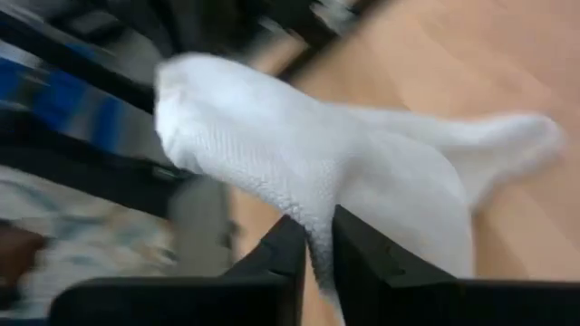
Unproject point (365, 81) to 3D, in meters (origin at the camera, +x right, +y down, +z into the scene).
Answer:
(0.144, -0.155, 0.554)

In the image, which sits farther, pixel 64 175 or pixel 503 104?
pixel 64 175

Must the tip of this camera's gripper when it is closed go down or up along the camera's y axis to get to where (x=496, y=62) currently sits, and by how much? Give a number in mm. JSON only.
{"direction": "up", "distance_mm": 159}

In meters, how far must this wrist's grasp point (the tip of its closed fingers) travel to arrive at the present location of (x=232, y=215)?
0.58

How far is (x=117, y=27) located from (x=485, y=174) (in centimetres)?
41.6

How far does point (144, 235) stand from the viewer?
2352 millimetres

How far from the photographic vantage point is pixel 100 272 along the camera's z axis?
79.79 inches

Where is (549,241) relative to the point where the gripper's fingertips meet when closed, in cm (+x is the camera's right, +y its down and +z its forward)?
(25.9, 6.2, 19.1)

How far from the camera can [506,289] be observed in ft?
0.11

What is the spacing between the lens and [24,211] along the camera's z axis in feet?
6.03

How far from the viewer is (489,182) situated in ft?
1.16

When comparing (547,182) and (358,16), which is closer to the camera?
(547,182)

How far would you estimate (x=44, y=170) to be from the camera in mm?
1932

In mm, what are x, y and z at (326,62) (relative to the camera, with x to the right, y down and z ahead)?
(83, -225, 654)

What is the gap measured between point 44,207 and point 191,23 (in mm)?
2351

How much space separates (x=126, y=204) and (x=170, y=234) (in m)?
0.44

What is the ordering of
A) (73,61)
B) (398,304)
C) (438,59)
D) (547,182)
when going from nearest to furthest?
(398,304) < (547,182) < (438,59) < (73,61)

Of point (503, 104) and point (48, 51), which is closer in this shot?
point (503, 104)

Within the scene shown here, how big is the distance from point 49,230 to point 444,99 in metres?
2.39

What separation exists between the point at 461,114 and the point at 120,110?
4.62m

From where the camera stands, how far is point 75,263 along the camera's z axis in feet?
6.38

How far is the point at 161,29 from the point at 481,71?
42.3 centimetres

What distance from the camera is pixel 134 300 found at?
3.5 centimetres

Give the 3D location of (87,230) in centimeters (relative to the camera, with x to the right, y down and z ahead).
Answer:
(-145.2, 48.1, 208.3)

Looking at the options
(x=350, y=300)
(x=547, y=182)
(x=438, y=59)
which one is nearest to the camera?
(x=350, y=300)

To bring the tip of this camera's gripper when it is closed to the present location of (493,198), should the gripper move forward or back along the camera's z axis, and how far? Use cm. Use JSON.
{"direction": "forward", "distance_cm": 23.8}

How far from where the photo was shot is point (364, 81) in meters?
0.56
